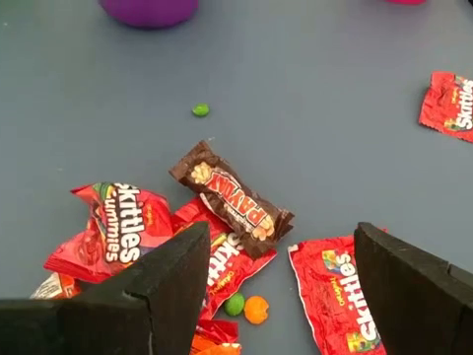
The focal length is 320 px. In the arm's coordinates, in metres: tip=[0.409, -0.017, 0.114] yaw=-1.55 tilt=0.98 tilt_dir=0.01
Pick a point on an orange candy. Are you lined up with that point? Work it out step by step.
Orange candy: at (256, 305)
Going straight down, the gripper lands at: (268, 313)
Offset right in the picture ≈ -0.008 m
Offset up in the picture ≈ 0.004 m
Picture right, in the arm's axes = (cos(yaw), sin(yaw)) = (cos(-1.55), sin(-1.55)) = (0.021, -1.000)
Picture up, in the arm's axes = (-sin(yaw), cos(yaw)) = (1.000, 0.021)
Move = offset right × picture right + offset up × picture up = -0.008 × (0.021, -1.000) + 0.004 × (1.000, 0.021) = (0.004, 0.008) m
New position = tip + move = (0.409, -0.017) + (0.004, 0.008) = (0.413, -0.009) m
Length of the move = √(0.004² + 0.008²) = 0.009 m
Lined up (within 0.02 m)? 0.009 < 0.02, so yes
